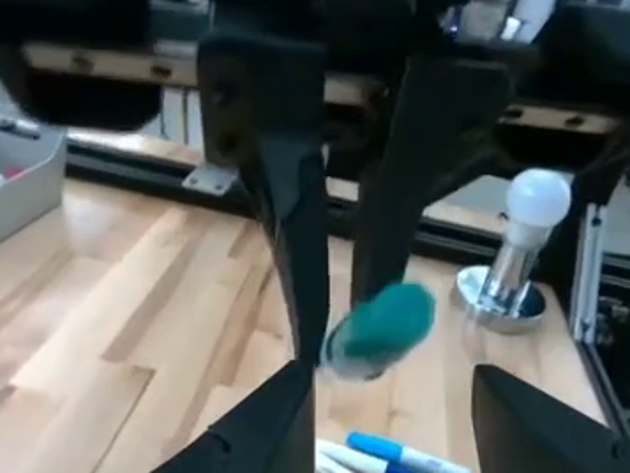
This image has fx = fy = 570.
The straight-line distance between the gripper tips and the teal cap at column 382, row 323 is 2 cm.
